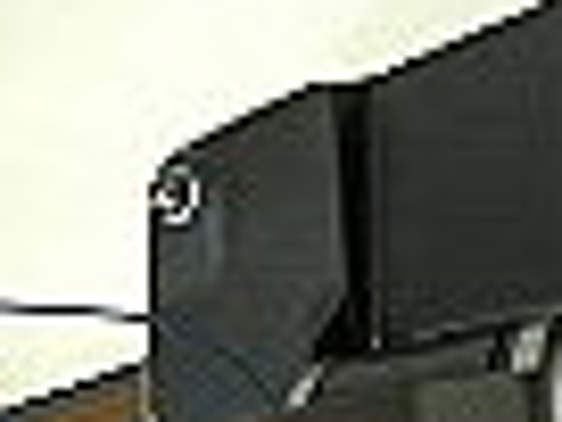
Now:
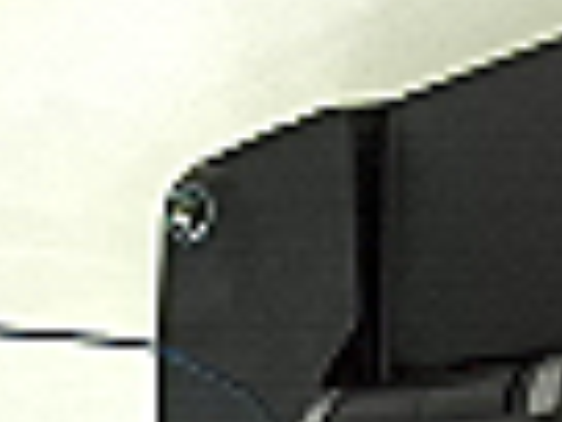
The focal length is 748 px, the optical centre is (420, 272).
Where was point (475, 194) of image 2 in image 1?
[458, 164]
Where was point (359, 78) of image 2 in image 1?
[343, 52]
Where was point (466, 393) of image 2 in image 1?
[451, 359]
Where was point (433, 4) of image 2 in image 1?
out of view
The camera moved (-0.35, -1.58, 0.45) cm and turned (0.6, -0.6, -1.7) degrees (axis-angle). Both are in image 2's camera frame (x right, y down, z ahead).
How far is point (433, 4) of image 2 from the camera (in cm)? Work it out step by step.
Match in image 1: out of view, so can't triangulate
Depth ≈ 86.5 cm
